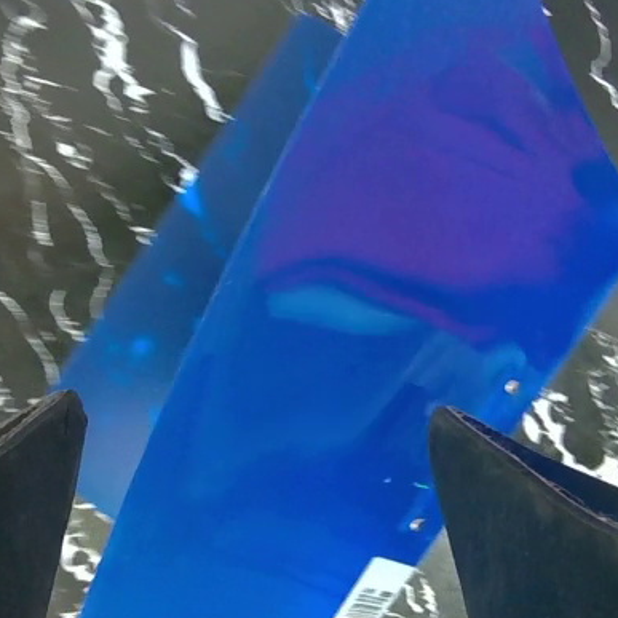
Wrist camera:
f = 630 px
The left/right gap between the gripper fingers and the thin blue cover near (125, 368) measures 3.2 in to the left.
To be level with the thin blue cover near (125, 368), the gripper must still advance 6.4 in.
